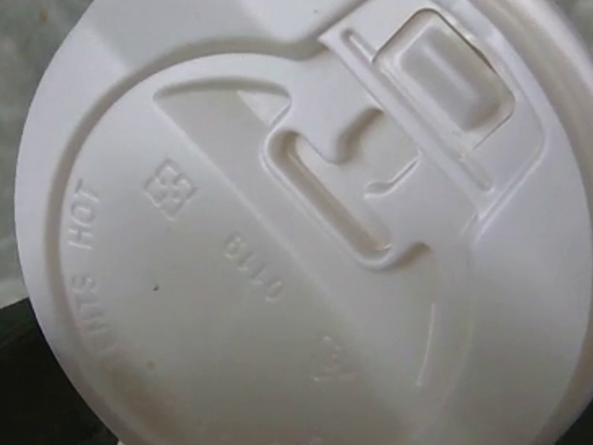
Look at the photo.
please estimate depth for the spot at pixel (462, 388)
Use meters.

0.074 m.

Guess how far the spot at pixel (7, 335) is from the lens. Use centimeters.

9.8 cm.

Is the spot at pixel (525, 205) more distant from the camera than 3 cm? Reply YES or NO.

YES.

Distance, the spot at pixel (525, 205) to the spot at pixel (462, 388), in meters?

0.023 m.

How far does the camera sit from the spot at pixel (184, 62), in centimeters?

7.7 cm.

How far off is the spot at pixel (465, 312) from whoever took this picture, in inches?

2.9 in.

